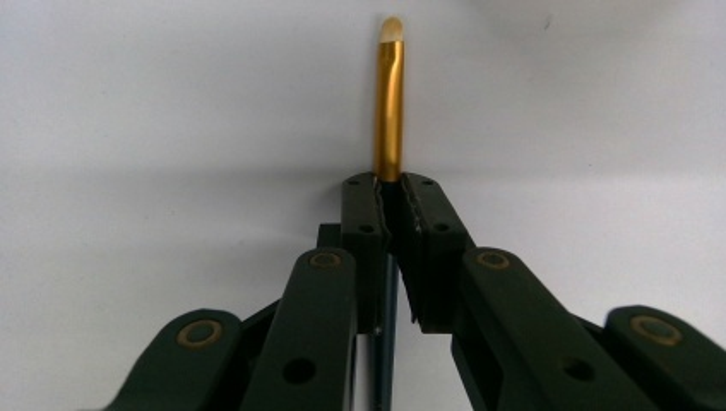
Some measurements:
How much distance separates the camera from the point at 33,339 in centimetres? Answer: 10.4
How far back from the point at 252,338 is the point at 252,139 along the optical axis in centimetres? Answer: 3.3
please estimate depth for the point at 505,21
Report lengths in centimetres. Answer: 9.7
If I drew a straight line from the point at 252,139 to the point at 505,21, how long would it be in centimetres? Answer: 7.4
